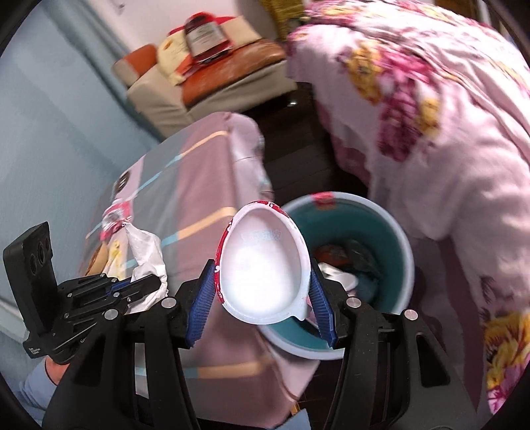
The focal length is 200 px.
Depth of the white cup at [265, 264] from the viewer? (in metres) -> Maybe 0.116 m.
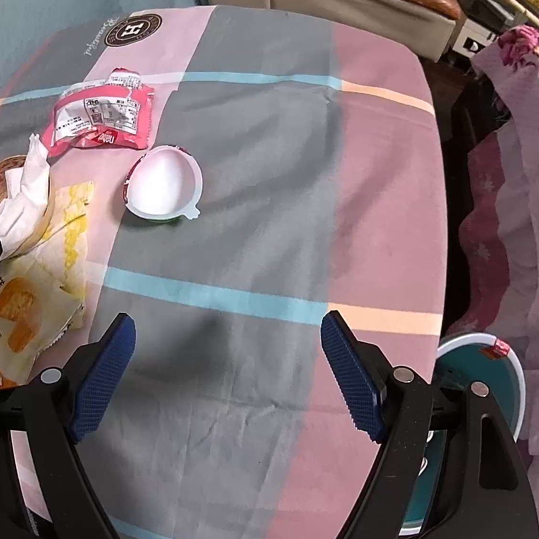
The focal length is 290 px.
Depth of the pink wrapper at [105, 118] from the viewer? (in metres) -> Maybe 0.226 m.
